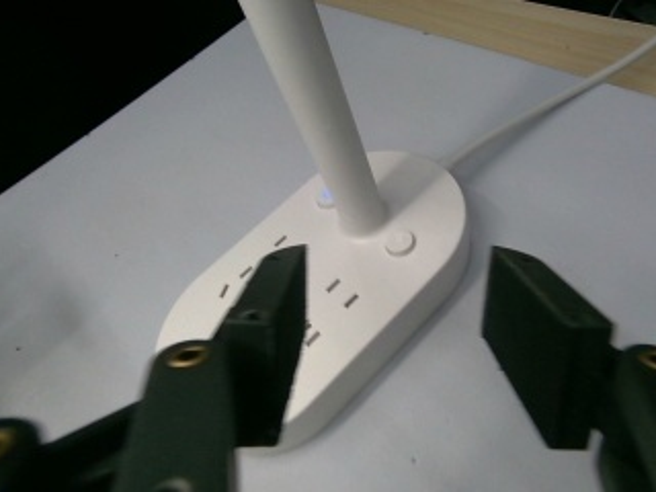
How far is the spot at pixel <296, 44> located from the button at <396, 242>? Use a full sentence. The actual distance between the spot at pixel <296, 44> and the button at <396, 242> is close to 10.2 cm.
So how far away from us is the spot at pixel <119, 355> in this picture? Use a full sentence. The spot at pixel <119, 355> sits 27.0 cm from the camera.
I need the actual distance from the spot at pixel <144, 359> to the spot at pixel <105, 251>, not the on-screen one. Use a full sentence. The spot at pixel <144, 359> and the spot at pixel <105, 251> sit about 10.6 cm from each other.
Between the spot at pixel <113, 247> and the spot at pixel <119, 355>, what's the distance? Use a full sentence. The distance of the spot at pixel <113, 247> from the spot at pixel <119, 355> is about 9.3 cm.
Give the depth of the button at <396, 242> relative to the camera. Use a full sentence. The button at <396, 242> is at a depth of 21.2 cm.
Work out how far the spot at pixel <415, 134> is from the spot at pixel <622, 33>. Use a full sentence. The actual distance between the spot at pixel <415, 134> and the spot at pixel <622, 33> is close to 17.6 cm.
